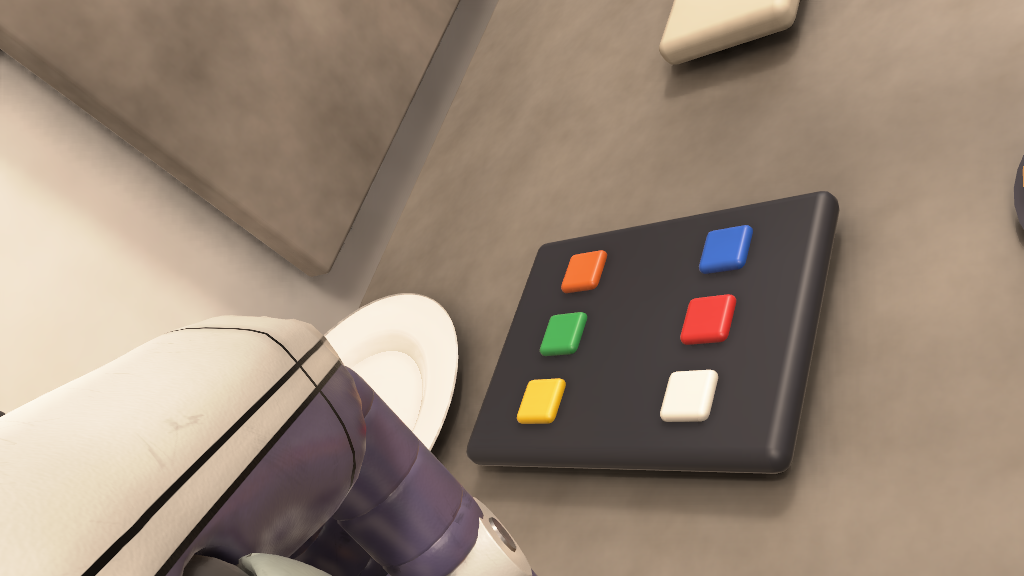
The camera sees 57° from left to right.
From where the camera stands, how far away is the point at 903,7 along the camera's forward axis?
0.574 meters

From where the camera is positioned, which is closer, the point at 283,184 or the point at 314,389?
the point at 314,389

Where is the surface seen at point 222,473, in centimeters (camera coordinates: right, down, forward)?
(-2.8, 1.8, 9.0)

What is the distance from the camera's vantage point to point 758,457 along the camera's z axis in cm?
43.0

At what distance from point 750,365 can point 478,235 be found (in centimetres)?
32.4

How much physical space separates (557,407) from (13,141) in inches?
20.42

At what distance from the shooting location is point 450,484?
142 millimetres

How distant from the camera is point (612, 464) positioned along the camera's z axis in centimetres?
49.1

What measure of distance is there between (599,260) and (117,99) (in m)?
0.435

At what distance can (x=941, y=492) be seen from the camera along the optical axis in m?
0.394

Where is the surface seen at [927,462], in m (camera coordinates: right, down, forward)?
(0.178, 0.075, 0.405)

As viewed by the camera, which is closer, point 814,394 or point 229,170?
point 814,394

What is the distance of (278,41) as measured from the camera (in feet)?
2.874

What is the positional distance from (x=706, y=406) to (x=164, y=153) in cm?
53.3

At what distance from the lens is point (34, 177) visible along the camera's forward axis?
2.519 feet

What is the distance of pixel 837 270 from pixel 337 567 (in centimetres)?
39.9

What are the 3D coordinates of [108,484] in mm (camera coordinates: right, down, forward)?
(-33, 16, 76)

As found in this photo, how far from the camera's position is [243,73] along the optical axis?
2.772 feet

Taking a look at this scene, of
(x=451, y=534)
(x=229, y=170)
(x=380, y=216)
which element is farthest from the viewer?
(x=380, y=216)

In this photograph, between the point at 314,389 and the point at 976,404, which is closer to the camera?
the point at 314,389

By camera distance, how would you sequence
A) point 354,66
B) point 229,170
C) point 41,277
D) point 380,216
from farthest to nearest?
point 380,216, point 354,66, point 229,170, point 41,277

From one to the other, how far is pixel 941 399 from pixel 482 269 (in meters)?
0.367

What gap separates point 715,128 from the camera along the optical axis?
0.625 metres
